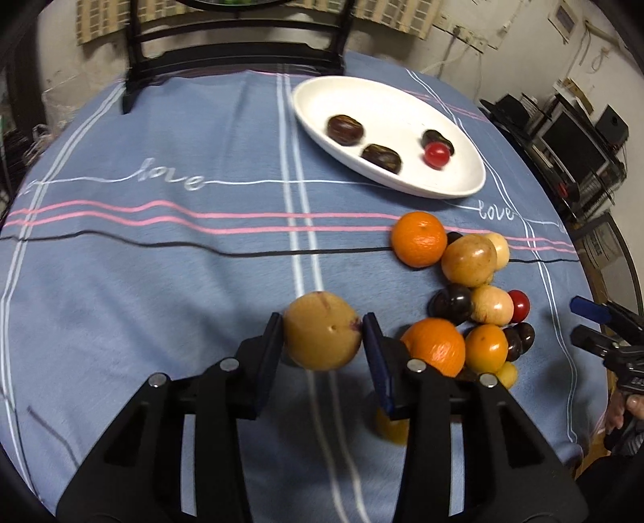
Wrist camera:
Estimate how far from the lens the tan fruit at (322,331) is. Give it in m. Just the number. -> 0.11
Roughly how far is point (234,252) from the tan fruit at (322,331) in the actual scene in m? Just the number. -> 0.09
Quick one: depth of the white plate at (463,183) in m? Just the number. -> 0.25
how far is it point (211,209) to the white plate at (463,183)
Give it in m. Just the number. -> 0.27
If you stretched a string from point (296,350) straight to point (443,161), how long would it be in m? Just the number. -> 0.26
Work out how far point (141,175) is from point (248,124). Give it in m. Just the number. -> 0.13
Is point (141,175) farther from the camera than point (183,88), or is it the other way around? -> point (183,88)
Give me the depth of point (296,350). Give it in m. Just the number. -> 0.11
